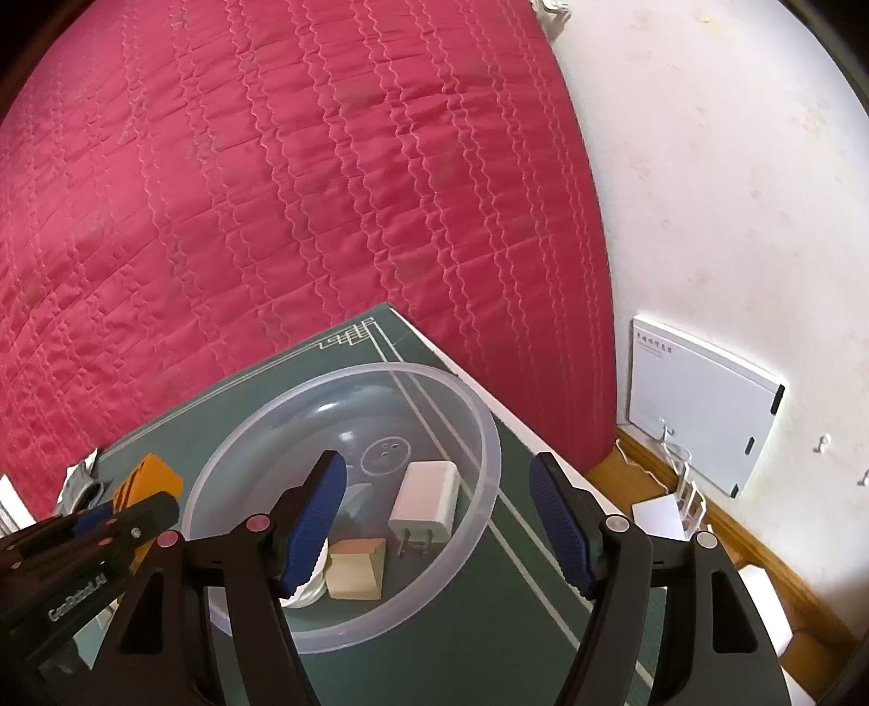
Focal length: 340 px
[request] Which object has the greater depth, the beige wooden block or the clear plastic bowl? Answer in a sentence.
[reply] My answer is the clear plastic bowl.
